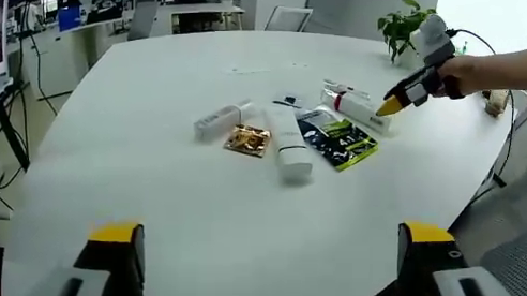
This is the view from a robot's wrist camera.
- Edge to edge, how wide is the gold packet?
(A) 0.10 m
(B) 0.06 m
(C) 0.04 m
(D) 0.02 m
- B
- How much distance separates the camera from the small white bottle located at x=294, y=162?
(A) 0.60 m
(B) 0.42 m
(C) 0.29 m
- C
